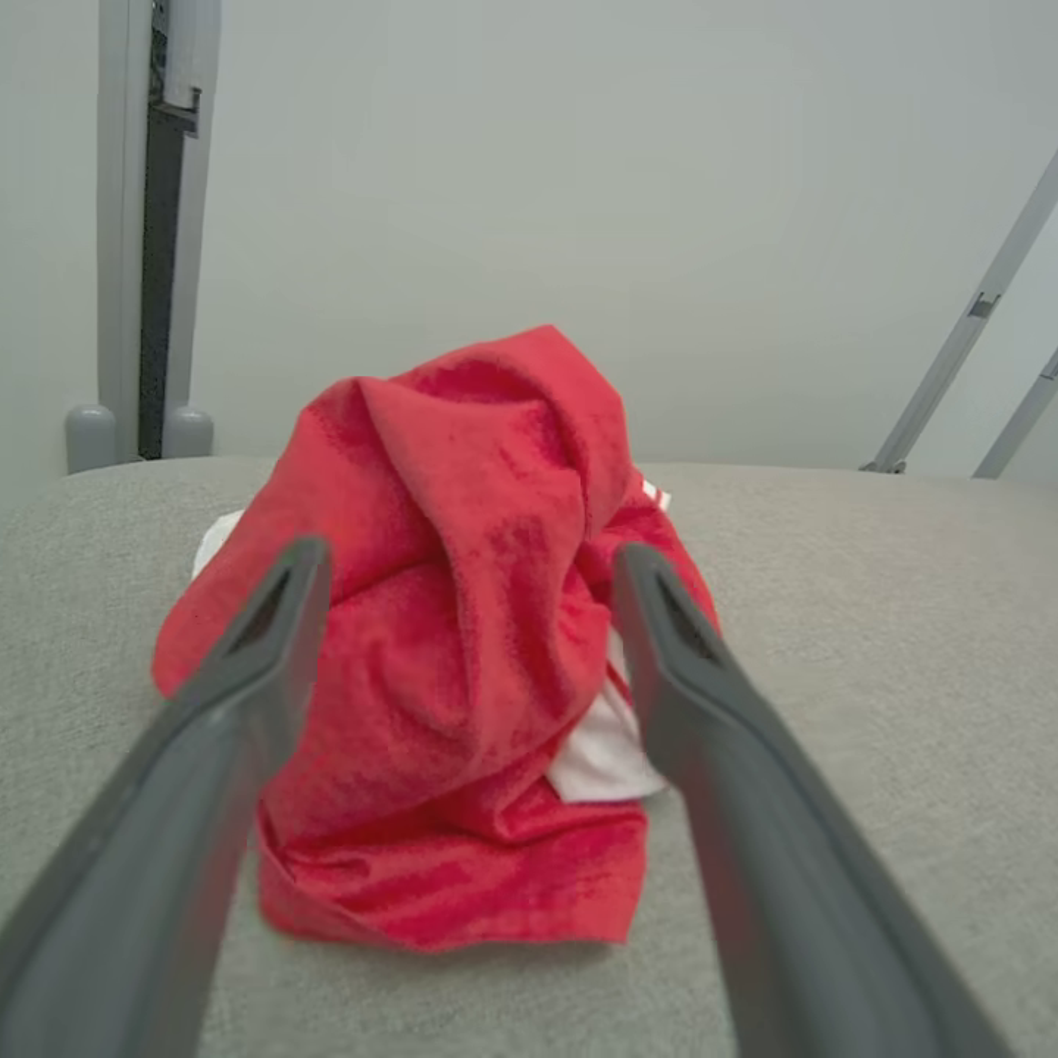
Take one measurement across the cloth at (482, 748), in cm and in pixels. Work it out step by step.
True span ≈ 16.3 cm
Endpoints: (320, 396), (570, 939)
Span in the image = √((570 − 320)² + (939 − 396)²) = 598 px
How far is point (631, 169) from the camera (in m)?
0.674
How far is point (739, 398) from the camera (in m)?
0.927
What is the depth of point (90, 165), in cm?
50.5
